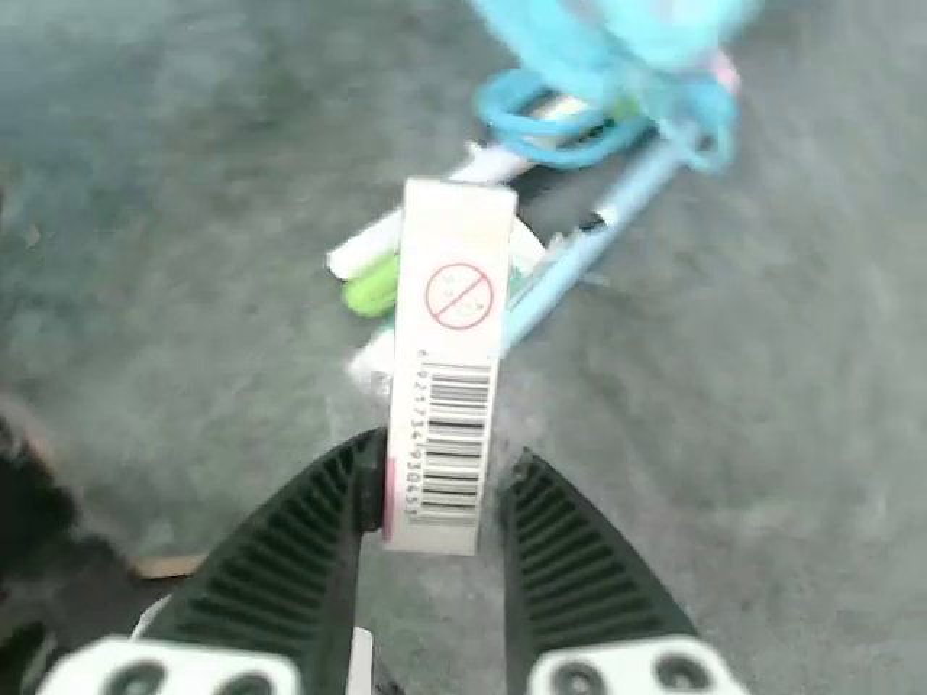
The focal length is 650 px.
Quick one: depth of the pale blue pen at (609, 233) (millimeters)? 239mm
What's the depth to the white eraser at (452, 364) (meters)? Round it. 0.11m
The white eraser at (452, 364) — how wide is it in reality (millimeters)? 17mm
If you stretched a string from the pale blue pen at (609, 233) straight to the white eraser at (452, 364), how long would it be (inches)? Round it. 6in
